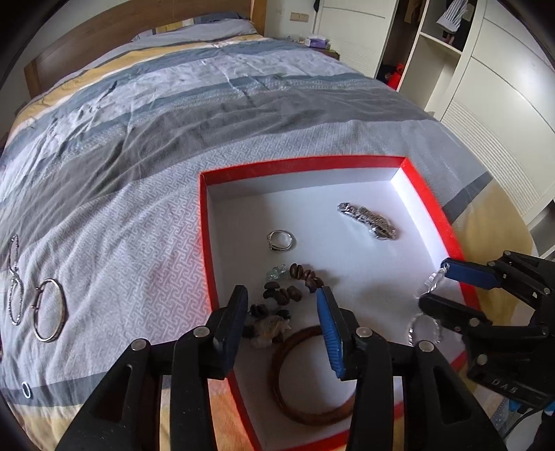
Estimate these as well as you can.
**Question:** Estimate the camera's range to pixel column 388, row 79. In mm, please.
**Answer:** Approx. 1063 mm.

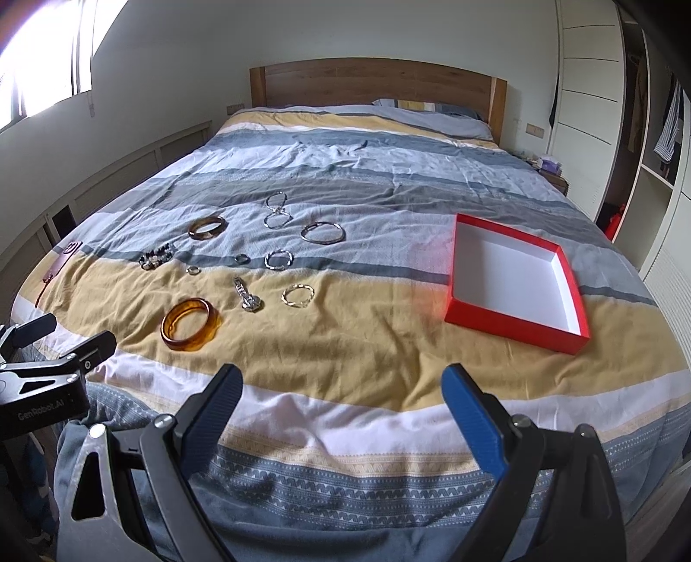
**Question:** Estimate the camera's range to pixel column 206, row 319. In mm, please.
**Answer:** Approx. 274 mm.

